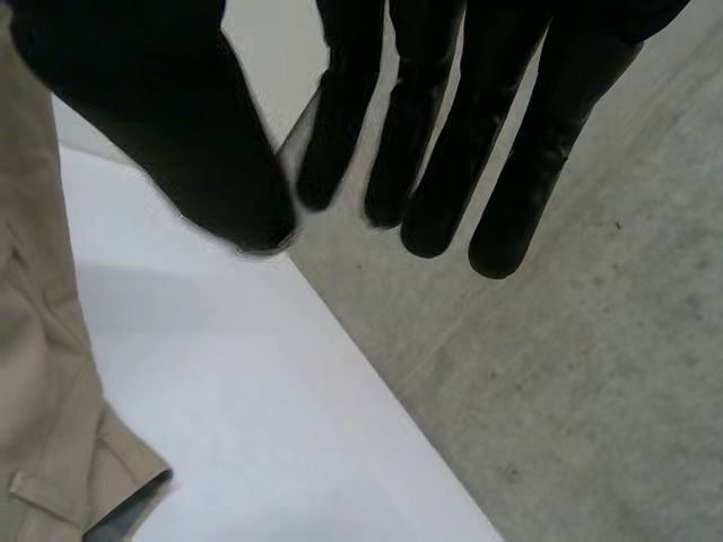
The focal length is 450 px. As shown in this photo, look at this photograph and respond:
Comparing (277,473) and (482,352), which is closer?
(277,473)

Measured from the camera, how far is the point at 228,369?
1.787ft

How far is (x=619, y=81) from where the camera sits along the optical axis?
613 millimetres

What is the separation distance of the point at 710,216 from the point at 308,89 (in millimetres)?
775

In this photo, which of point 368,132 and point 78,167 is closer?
point 78,167

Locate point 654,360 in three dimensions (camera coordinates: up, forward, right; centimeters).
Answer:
(-11.6, 54.8, 36.9)

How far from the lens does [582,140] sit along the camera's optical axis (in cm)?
63.3

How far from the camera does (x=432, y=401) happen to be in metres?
0.720

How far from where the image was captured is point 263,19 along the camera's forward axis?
0.846 m

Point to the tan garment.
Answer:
(40, 373)

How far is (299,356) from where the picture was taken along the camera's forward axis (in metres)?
0.668

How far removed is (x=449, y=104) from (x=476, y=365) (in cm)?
44.6

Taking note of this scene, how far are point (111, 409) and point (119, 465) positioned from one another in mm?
60

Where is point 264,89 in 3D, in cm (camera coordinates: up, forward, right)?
(36.9, 92.0, -19.2)

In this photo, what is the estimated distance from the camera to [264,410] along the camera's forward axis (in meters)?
0.527

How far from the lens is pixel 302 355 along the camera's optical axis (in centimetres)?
67.6

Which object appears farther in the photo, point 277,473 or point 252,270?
point 252,270

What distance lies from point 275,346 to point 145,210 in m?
0.318
